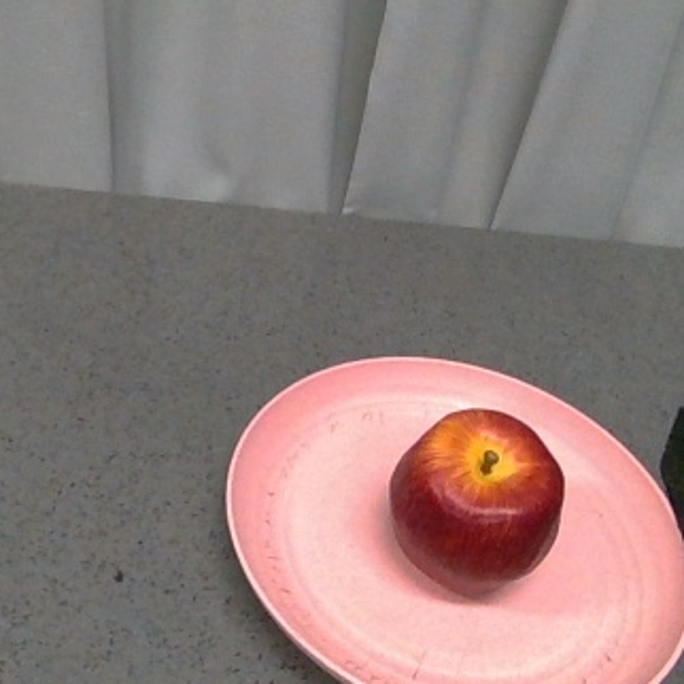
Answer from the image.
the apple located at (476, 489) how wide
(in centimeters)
Just about 8.2 cm.

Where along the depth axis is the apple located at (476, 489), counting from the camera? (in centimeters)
The apple located at (476, 489) sits about 37.7 cm away.

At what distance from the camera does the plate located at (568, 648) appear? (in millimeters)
I'd say 387 mm.

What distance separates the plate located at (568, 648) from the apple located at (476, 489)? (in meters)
I'd say 0.090 m.

